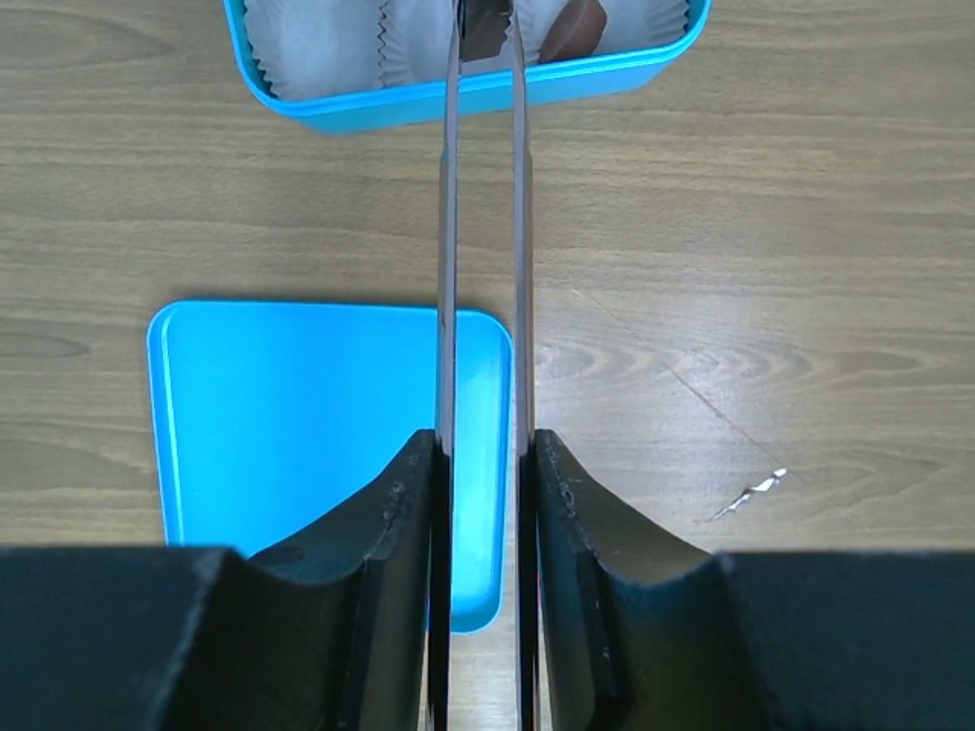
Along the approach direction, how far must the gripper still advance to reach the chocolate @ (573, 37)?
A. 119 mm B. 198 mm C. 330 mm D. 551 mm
B
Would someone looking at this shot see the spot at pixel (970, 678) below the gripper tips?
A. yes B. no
A
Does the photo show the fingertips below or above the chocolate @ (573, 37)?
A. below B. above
A
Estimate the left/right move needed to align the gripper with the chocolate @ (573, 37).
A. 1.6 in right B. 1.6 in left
A
